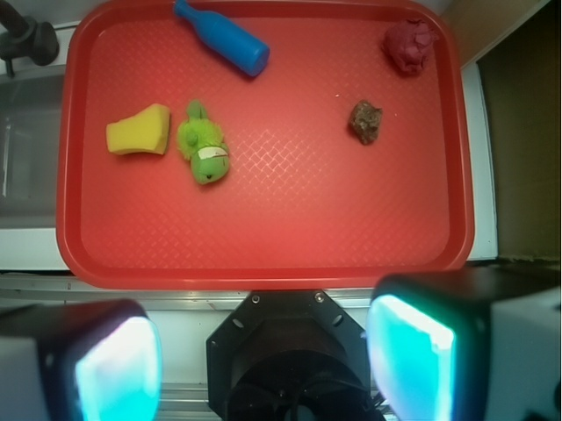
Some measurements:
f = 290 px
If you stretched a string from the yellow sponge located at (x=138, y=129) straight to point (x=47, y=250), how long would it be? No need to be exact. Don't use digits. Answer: Sixteen centimetres.
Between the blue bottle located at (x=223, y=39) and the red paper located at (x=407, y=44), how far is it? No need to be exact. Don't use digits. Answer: Eighteen centimetres.
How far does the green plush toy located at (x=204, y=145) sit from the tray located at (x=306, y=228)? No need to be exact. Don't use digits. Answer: Thirteen centimetres.
